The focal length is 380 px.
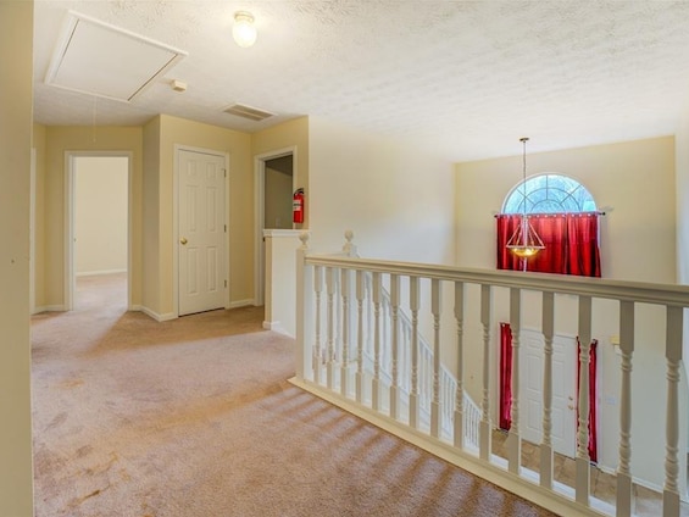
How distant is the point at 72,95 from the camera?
3.46m

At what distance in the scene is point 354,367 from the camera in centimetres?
284

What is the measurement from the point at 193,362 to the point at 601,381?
18.5 ft

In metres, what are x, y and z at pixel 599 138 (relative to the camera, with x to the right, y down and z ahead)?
(3.30, -1.56, 4.93)

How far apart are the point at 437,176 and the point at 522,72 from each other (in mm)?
3124

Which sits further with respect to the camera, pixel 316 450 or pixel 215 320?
pixel 215 320

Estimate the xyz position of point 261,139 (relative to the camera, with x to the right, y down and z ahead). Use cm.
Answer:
(-104, -148, 471)

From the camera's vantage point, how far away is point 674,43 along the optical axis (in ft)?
8.23

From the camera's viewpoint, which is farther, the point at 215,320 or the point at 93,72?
the point at 215,320

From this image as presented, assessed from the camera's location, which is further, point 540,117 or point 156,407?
point 540,117

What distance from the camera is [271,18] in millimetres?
2213

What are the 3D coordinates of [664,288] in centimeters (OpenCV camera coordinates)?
(96, 9, 115)

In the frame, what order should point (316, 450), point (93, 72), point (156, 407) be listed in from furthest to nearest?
point (93, 72), point (156, 407), point (316, 450)

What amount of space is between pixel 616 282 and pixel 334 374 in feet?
5.27

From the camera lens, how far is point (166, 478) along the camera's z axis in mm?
1504

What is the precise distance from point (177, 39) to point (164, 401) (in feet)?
7.41

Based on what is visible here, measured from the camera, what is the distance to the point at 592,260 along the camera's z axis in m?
5.33

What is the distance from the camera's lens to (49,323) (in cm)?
394

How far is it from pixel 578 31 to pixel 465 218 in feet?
14.1

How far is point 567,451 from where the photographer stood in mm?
5639

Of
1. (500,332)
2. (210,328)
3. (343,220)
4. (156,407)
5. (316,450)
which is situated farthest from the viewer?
(500,332)

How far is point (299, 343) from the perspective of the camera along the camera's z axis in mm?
2435

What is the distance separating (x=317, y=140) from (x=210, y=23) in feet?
6.52
